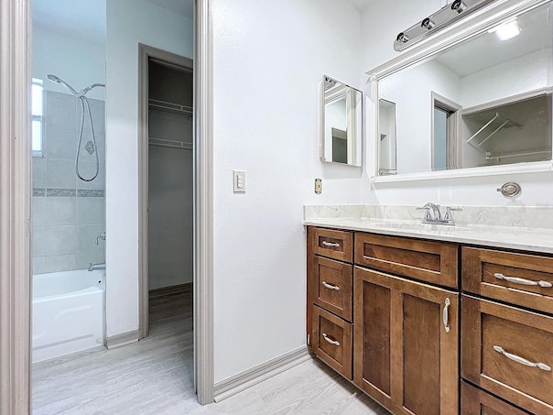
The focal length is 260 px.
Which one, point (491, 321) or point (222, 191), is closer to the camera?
point (491, 321)

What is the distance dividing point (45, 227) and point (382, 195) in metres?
2.92

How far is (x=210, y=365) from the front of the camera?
136 cm

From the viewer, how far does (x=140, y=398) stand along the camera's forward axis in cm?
139

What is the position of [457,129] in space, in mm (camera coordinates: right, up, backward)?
(1093, 471, -1590)

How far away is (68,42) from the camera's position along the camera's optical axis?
99.1 inches

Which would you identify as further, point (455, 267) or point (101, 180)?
point (101, 180)

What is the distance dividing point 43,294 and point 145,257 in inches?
39.3

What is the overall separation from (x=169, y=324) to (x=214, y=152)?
165cm

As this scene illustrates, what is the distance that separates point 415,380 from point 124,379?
5.07 feet

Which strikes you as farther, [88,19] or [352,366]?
[88,19]

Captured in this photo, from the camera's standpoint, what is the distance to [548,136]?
4.07ft

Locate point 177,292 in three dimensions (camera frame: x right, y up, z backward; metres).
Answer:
(-1.15, -0.99, -3.07)

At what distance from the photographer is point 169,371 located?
1619 millimetres

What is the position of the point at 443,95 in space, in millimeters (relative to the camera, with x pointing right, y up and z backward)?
(1051, 703, -1654)

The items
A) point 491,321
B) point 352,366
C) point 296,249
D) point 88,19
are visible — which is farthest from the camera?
point 88,19

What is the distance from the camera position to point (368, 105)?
2.05 m

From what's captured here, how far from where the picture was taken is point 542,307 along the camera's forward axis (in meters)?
0.78

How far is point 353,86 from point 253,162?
1138 mm

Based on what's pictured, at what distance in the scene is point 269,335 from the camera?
5.25 feet

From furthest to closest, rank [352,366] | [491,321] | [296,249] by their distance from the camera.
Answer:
1. [296,249]
2. [352,366]
3. [491,321]

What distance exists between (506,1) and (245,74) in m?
1.39

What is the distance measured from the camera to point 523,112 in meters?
1.33
